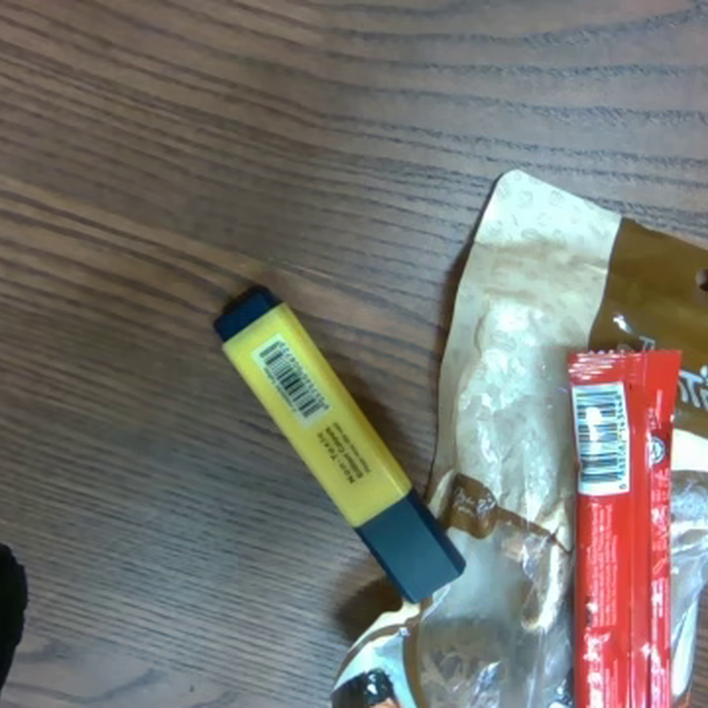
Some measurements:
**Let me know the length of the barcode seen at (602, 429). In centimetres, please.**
Roughly 3.2 cm at its longest.

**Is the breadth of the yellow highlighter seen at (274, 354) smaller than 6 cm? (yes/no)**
Yes

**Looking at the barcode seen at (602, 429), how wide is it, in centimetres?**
Somewhere near 1.5 cm.

